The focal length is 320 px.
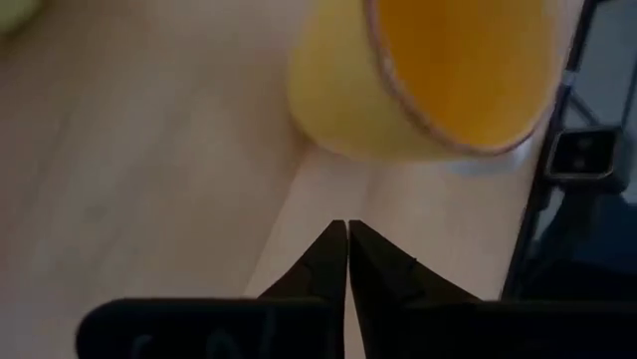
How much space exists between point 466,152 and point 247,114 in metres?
0.11

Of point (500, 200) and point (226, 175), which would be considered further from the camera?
point (500, 200)

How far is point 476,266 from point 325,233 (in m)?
0.19

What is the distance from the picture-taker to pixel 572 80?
11.67 inches

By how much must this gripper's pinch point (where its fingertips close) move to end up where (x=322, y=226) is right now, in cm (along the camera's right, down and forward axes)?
(-0.9, 0.6, 7.4)

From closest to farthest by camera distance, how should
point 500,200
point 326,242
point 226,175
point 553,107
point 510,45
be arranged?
point 326,242, point 510,45, point 226,175, point 500,200, point 553,107

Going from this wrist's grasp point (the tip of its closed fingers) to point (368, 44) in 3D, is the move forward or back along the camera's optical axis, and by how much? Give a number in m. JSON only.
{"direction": "back", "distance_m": 0.019}

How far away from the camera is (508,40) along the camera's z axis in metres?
0.12

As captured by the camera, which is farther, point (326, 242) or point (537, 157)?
point (537, 157)

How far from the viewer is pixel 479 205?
0.787 feet

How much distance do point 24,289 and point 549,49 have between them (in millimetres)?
224

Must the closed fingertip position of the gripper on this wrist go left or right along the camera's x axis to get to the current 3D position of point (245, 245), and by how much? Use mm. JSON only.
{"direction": "left", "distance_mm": 49}

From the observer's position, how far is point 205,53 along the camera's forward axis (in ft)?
0.52

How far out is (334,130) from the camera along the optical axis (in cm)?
13.3

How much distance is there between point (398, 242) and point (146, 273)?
14.3cm

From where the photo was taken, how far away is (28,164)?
12.9cm

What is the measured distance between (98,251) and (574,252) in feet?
1.06

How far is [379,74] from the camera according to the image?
0.09 meters

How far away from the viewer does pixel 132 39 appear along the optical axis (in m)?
0.14

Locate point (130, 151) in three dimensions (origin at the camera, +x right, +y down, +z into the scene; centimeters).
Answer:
(-8.5, -1.4, 14.4)

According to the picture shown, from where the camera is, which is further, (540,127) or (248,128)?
(540,127)

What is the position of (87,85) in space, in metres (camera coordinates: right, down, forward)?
(-0.100, -0.042, 0.137)

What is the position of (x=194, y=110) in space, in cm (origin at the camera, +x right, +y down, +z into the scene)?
(-6.1, -3.5, 15.5)

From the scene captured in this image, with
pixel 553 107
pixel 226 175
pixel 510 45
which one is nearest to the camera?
pixel 510 45

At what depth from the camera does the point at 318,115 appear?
0.459 feet

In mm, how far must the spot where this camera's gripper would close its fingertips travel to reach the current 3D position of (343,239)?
22

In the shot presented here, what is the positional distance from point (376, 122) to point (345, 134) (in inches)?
0.98
